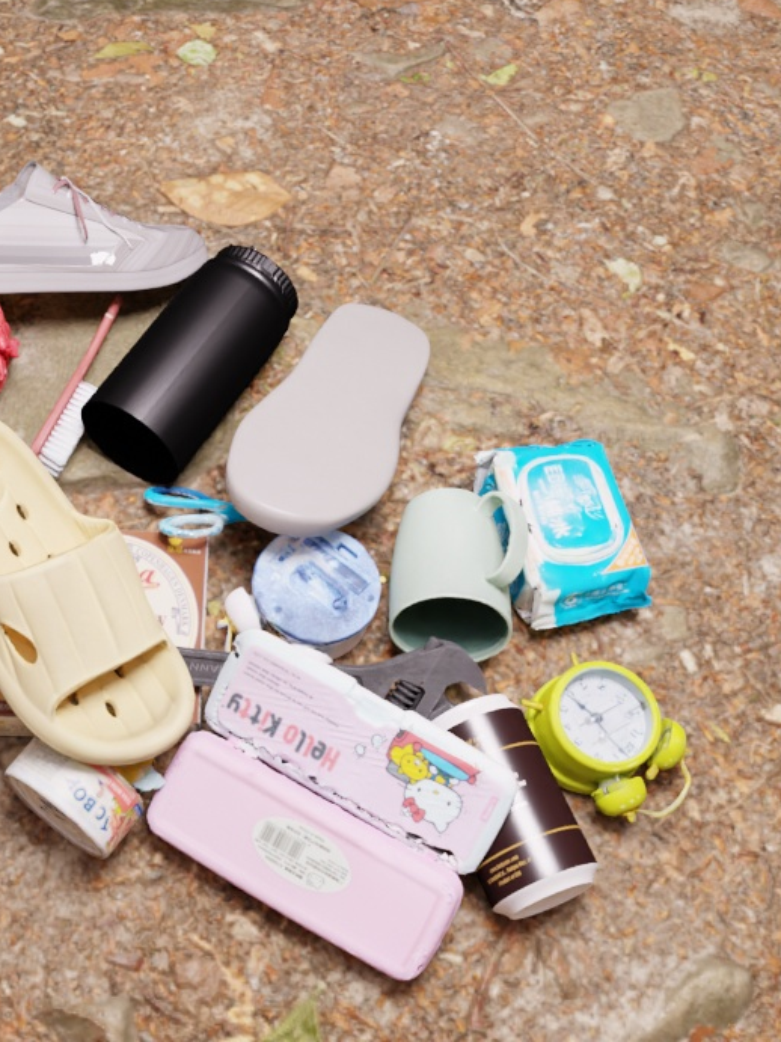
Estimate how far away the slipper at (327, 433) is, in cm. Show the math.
Edges: (418, 326), (253, 524)
Actual span across the view ~ 19.1 cm
Span in pixels = sqrt((418 - 253)**2 + (524 - 326)**2) = 258 px
Focal length ~ 1380 px
Distance = focal length * actual span / span in pixels = 1380 * 19.1 / 258 = 102.2 cm
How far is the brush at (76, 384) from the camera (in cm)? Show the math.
Edges: (123, 300), (37, 457)
Actual span across the view ~ 13.7 cm
Span in pixels = sqrt((123 - 37)**2 + (457 - 300)**2) = 179 px
Distance = focal length * actual span / span in pixels = 1380 * 13.7 / 179 = 105.6 cm
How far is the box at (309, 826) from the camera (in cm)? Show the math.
Edges: (178, 747), (458, 908)
Actual span across the view ~ 20.3 cm
Span in pixels = sqrt((458 - 178)**2 + (908 - 747)**2) = 323 px
Distance = focal length * actual span / span in pixels = 1380 * 20.3 / 323 = 86.7 cm
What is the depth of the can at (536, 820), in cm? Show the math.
Edges: (474, 697), (554, 908)
Actual span across the view ~ 14.4 cm
Span in pixels = sqrt((554 - 474)**2 + (908 - 697)**2) = 226 px
Distance = focal length * actual span / span in pixels = 1380 * 14.4 / 226 = 87.9 cm
